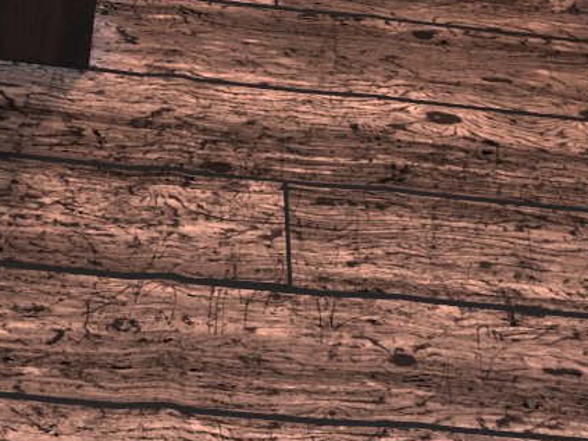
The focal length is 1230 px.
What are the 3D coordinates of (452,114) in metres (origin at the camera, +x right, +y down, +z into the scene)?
(0.24, -0.16, 1.92)

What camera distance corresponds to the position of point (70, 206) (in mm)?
1640

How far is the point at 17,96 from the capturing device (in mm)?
1769

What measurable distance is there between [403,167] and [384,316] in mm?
289

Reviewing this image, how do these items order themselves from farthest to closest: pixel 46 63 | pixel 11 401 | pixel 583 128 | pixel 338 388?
pixel 583 128 → pixel 46 63 → pixel 338 388 → pixel 11 401

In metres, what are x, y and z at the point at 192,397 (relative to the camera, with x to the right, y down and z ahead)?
(-0.12, 0.21, 1.47)

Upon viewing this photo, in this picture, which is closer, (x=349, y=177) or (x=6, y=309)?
(x=6, y=309)

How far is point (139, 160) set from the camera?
1.73 metres

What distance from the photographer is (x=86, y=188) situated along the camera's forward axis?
167cm

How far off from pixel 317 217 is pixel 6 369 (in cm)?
50

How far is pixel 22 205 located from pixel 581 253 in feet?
2.56

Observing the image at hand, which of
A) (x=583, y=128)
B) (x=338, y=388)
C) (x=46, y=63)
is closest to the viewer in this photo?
(x=338, y=388)

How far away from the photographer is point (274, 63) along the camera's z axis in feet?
6.34

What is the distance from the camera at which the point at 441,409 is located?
1534 mm

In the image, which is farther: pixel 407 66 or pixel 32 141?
pixel 407 66

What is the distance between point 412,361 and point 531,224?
1.08ft

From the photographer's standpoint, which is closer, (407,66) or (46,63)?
(46,63)

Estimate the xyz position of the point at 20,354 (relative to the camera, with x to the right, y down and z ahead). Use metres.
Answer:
(-0.33, 0.16, 1.46)

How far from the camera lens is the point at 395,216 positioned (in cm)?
175

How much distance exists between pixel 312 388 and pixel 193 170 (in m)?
0.39

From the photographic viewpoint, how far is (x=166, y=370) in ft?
4.89

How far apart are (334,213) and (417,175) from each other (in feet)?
0.52

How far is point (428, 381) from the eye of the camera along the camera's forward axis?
5.12 ft
